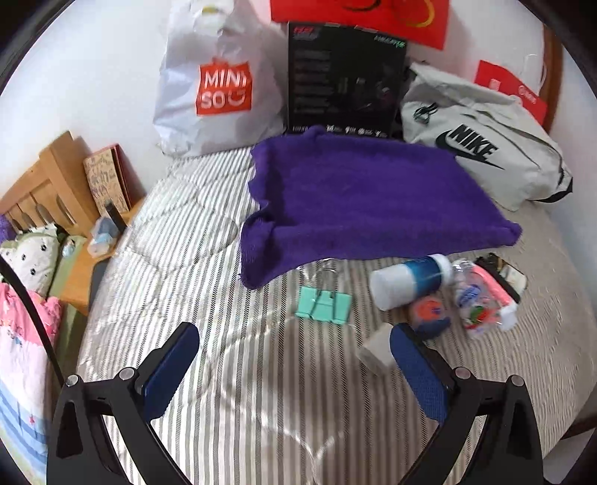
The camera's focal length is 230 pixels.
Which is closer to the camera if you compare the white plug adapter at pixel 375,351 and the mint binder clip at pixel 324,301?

the white plug adapter

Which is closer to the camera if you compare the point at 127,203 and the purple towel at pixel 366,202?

the purple towel at pixel 366,202

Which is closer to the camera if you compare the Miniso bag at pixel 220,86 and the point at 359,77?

the Miniso bag at pixel 220,86

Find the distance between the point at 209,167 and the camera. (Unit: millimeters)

337 mm

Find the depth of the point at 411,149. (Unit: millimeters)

328 mm

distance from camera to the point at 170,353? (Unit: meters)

0.076 m

